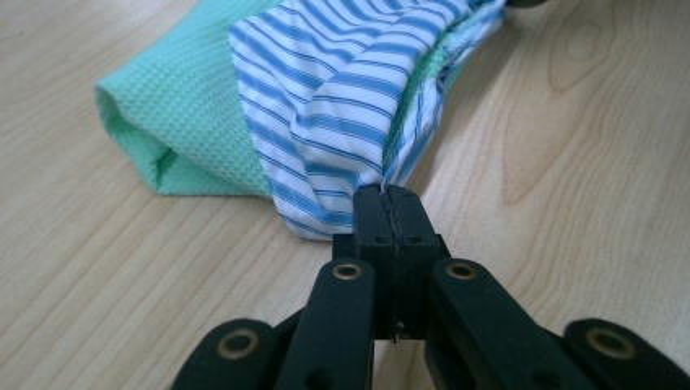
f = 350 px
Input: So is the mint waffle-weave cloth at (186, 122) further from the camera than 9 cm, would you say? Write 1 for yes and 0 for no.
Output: 1
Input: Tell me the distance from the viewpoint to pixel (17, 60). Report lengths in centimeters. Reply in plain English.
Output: Roughly 19.8 cm.
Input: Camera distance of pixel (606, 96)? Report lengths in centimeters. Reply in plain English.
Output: Estimated at 13.8 cm.
